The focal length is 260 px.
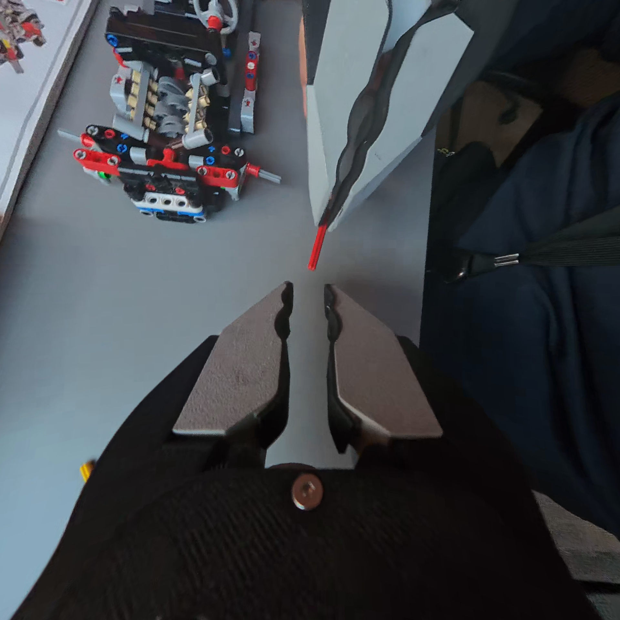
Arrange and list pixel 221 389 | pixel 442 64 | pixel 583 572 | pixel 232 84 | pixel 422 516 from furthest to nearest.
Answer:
pixel 583 572 > pixel 232 84 > pixel 442 64 > pixel 221 389 > pixel 422 516

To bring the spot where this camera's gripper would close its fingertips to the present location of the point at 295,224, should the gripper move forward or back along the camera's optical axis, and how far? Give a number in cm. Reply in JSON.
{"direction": "forward", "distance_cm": 3.5}

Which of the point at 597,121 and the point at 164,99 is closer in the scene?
the point at 164,99

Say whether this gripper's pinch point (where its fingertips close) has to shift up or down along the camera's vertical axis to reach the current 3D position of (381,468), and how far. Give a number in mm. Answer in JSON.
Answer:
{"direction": "down", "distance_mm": 49}

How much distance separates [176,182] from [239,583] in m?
0.167

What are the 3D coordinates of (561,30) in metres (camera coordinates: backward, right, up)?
(-0.234, 0.226, 0.252)

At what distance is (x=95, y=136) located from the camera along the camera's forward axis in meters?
0.146

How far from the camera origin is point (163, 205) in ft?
0.505

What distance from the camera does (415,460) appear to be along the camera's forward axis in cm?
5.8

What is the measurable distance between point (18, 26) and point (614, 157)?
0.397 m

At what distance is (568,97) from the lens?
28.5 centimetres

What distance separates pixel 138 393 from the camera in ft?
0.510

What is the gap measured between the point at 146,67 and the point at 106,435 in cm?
21.1

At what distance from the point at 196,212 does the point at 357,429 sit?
15.3cm

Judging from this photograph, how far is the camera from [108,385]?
6.04 inches

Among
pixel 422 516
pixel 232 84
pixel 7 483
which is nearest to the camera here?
pixel 422 516

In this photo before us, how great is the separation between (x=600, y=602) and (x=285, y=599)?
0.311m

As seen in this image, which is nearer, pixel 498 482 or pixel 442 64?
pixel 498 482

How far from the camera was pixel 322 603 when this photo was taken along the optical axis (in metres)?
0.038

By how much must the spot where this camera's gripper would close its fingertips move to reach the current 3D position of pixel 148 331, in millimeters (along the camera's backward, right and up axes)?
(-9, -100, -28)

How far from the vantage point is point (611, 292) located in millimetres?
149

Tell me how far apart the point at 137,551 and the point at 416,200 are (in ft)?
0.771

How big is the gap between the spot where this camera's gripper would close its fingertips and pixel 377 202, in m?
0.098

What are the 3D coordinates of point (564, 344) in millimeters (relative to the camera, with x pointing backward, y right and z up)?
(-165, 161, -22)

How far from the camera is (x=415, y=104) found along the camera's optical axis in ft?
0.402

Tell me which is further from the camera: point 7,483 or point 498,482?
point 7,483

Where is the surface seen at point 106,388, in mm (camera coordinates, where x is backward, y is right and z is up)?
(-153, -120, -46)
